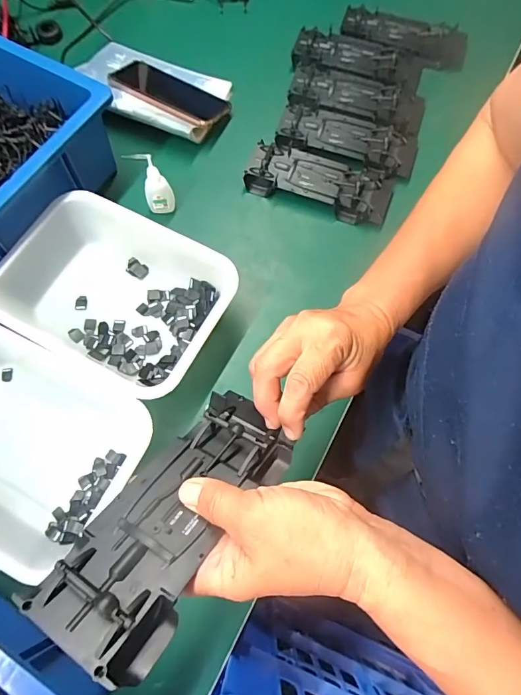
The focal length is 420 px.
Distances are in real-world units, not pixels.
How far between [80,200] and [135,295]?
0.424ft

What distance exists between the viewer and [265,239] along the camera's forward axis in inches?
22.33

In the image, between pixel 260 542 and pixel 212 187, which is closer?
pixel 260 542

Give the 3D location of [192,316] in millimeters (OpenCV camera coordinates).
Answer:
(-82, -36, 501)

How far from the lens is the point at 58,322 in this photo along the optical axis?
1.647ft

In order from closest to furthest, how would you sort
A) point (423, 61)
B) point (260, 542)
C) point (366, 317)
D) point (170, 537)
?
1. point (260, 542)
2. point (170, 537)
3. point (366, 317)
4. point (423, 61)

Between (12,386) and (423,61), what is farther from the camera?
(423,61)

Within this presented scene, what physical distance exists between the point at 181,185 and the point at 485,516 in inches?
21.10

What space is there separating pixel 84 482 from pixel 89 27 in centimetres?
69.5

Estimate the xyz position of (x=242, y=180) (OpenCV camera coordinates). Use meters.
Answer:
(-0.026, -0.231, 0.591)

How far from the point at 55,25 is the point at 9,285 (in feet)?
1.62

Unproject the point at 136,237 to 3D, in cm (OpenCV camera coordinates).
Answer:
(-15.2, -13.4, 51.5)

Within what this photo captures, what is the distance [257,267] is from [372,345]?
284mm

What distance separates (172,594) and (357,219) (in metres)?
0.50

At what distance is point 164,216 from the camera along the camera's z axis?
57.6 centimetres

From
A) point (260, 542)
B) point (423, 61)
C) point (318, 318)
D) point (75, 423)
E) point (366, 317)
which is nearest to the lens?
point (260, 542)

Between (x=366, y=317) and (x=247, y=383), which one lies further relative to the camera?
(x=247, y=383)

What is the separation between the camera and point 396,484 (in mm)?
360

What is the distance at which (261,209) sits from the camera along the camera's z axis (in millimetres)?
583

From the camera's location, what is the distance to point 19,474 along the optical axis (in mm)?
456

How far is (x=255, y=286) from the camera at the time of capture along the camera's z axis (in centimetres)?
53.7

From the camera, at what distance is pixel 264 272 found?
1.795 feet

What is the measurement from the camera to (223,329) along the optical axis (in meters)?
0.52
